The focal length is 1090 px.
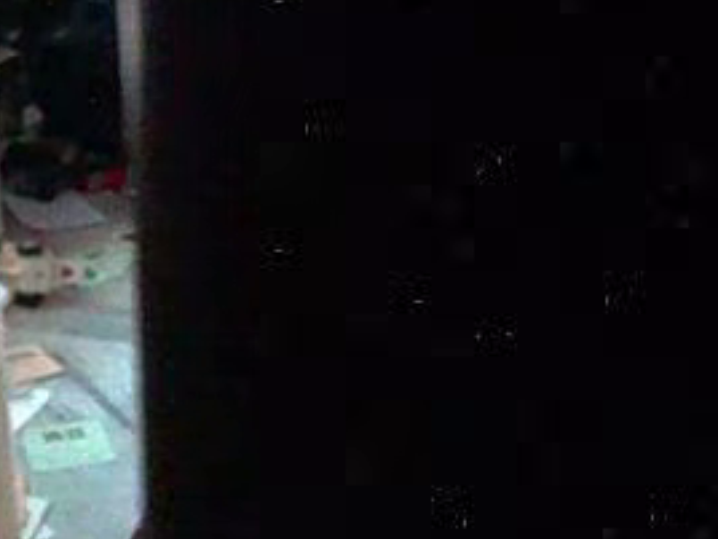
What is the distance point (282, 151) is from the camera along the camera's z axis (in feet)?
0.16

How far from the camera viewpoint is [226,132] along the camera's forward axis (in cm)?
4.8

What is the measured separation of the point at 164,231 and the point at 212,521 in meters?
0.01

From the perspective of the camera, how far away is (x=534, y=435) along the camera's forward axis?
0.05 m

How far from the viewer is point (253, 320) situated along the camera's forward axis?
50mm

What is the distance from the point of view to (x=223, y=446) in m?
0.05

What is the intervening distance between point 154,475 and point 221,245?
0.042 feet

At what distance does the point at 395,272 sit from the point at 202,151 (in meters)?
0.01

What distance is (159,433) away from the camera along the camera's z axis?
0.169 feet

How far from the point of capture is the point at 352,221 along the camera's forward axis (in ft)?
0.16

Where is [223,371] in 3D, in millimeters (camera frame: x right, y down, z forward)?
(-6, 5, 50)

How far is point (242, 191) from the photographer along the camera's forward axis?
0.05 meters

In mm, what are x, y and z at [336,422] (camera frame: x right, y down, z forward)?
(-1, 7, 52)

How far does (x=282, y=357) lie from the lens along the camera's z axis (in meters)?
0.05

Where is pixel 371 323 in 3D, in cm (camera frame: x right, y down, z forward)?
(0.0, 0.3, 5.1)
